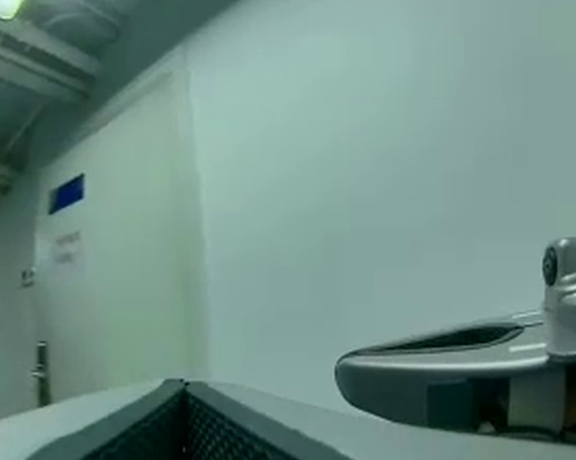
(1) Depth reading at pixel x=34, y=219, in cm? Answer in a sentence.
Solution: I'd estimate 125.5 centimeters.
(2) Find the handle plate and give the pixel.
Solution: x=38, y=367
